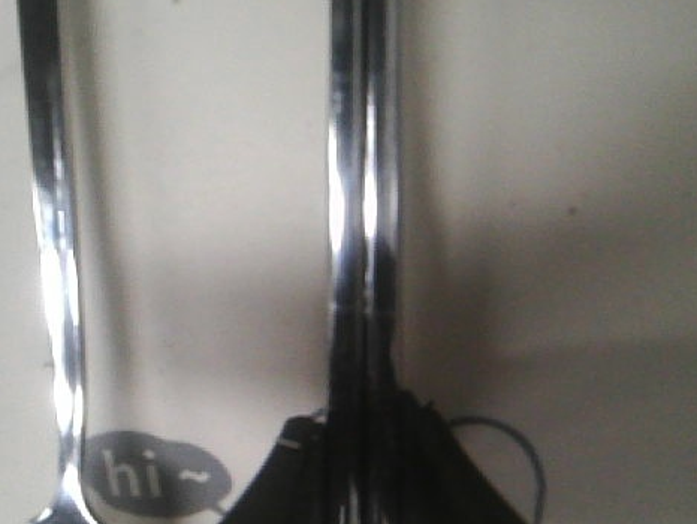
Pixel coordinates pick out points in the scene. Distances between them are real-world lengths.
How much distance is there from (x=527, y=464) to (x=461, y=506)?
0.047 m

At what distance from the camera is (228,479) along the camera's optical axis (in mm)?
140

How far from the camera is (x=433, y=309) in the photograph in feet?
0.407

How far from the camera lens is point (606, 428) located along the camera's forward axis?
123 millimetres

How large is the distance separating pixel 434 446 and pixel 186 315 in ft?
0.182

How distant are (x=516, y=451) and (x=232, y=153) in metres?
0.070

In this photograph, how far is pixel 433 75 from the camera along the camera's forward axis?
115 millimetres

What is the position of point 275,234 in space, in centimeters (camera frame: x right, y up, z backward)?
(-1.2, 0.5, -12.6)

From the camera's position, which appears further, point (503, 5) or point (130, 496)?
point (130, 496)

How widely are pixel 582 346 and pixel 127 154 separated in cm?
8.3

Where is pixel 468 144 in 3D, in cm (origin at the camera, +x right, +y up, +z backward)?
(1.9, 1.9, -11.6)

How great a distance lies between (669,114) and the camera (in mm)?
109

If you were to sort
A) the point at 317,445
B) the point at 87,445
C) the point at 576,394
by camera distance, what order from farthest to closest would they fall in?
the point at 87,445 > the point at 576,394 > the point at 317,445

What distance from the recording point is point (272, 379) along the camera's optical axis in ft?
0.438

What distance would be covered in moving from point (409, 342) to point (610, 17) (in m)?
0.059

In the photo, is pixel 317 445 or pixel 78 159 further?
pixel 78 159

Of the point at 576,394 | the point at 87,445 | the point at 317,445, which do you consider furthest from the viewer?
the point at 87,445

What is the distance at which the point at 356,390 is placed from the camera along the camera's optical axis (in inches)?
4.73

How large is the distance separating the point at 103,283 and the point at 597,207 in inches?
3.41

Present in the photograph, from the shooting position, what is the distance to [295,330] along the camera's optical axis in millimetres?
130

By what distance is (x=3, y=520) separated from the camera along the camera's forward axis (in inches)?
6.03

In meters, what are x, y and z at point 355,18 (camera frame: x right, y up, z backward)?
(0.001, 0.037, -0.112)

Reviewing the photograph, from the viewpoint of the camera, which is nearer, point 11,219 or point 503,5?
point 503,5
